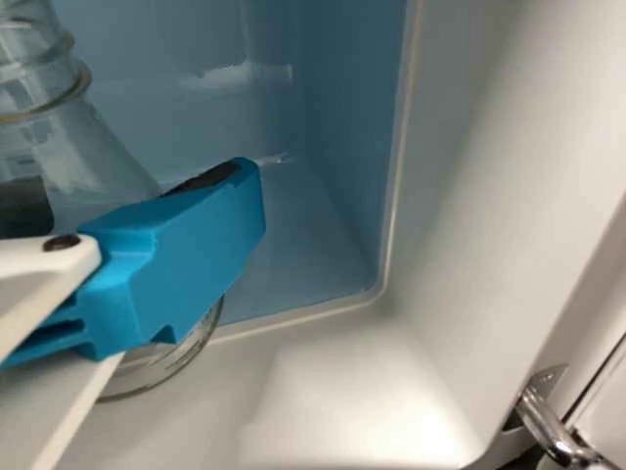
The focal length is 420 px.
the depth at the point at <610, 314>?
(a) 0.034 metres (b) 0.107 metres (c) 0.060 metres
b
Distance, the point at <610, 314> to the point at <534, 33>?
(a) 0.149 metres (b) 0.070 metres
b
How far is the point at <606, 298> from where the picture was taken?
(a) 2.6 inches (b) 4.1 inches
b
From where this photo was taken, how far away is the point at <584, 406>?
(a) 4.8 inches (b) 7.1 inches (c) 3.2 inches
a
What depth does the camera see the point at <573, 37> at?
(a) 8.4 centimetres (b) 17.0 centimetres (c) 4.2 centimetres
a
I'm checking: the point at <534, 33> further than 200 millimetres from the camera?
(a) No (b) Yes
a
